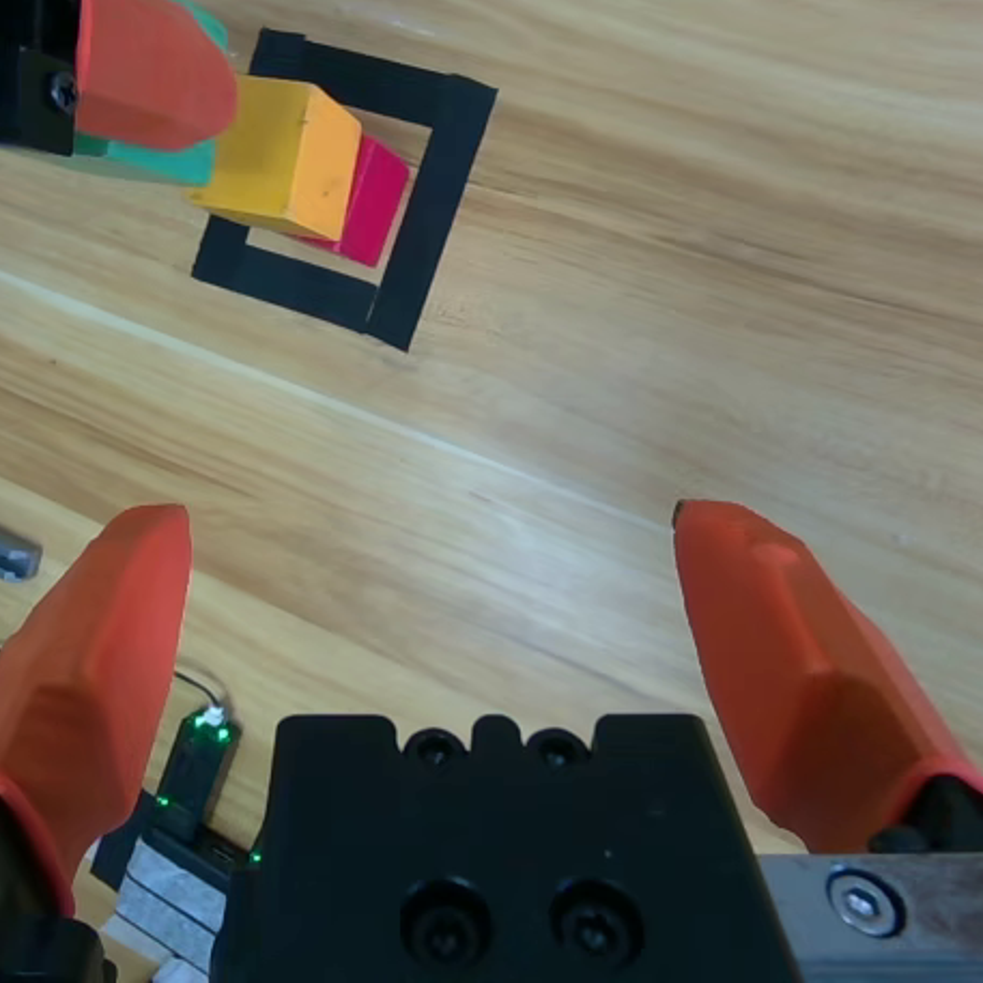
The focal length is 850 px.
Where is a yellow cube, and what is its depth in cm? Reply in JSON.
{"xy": [287, 153], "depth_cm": 25.3}
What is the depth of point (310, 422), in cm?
34.6
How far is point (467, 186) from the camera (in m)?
0.317
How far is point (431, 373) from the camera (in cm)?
32.9
